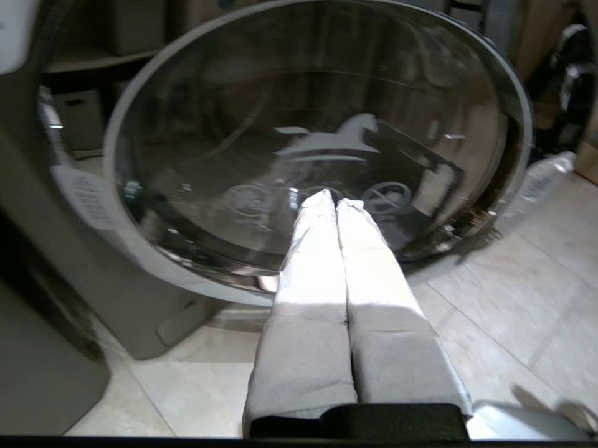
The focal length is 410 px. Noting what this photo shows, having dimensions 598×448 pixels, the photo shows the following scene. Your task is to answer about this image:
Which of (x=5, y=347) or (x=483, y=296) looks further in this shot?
(x=483, y=296)

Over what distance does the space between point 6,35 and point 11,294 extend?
35.4 centimetres

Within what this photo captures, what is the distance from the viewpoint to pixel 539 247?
1135 mm

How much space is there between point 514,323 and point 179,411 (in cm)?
80.7

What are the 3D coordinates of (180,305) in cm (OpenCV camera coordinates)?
(-23.5, 16.2, 79.7)

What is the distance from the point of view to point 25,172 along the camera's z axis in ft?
1.30

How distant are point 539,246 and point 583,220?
0.20 m

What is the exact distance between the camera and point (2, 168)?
1.249ft

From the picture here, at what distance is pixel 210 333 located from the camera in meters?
0.93

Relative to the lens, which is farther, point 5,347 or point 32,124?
point 5,347

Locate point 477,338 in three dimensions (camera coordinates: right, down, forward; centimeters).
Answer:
(42.6, 27.4, 96.4)

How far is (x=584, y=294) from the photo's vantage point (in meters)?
1.06

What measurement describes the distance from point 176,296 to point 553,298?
93.4cm

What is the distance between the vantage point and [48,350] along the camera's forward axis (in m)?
0.62

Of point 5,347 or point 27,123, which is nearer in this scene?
point 27,123

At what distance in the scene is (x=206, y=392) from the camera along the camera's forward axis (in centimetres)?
85.5

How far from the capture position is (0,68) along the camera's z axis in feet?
1.04
